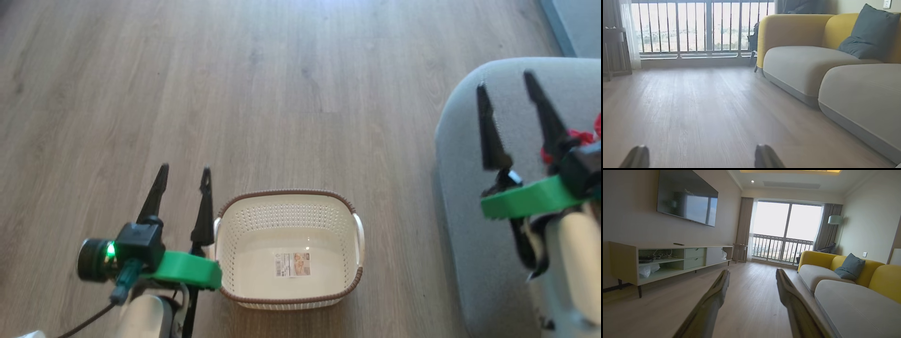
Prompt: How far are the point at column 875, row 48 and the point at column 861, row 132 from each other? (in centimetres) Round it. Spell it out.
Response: seventy-eight centimetres

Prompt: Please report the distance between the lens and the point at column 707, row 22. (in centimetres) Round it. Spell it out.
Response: three hundred seventy-two centimetres

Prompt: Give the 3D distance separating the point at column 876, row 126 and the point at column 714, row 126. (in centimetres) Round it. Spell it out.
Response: eighty-five centimetres

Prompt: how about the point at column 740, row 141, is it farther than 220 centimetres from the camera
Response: no

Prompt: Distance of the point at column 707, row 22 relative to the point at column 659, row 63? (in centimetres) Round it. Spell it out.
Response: eighty-four centimetres

